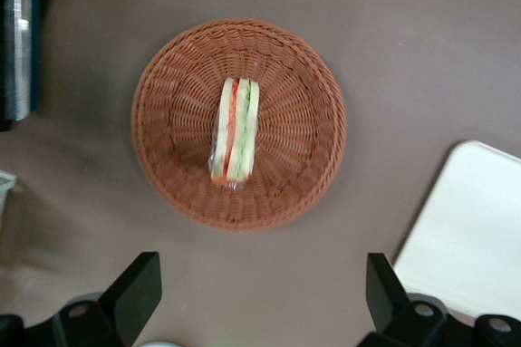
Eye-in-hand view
finger alignment to the basket at pixel (290, 122):
Right: 1.1 cm and up: 2.6 cm.
the basket at pixel (290, 122) forward separation from the gripper tips along the tool axis:
36.4 cm.
